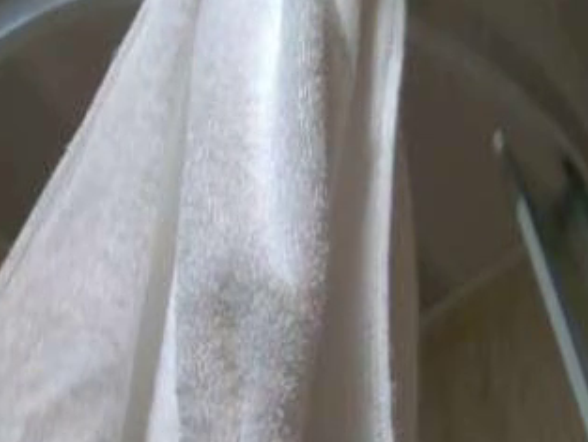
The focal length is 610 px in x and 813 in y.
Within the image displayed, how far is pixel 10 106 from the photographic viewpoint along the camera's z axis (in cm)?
97.3

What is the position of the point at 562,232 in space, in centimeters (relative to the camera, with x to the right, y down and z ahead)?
(22.9, 1.0, 57.5)

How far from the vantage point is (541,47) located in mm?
977

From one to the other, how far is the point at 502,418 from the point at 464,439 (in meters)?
0.059

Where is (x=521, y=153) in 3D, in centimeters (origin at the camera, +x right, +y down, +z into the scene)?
(20.7, -4.4, 61.7)

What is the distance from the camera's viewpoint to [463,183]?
1036 millimetres

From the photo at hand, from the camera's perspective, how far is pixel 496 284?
43.14 inches

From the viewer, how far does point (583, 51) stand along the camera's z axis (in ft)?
3.223

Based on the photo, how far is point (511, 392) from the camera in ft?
3.154

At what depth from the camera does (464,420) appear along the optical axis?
38.46 inches

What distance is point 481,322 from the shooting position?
3.496ft

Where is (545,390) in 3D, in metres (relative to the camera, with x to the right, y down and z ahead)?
(0.362, 0.188, 0.942)

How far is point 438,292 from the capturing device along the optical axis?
1.154 m
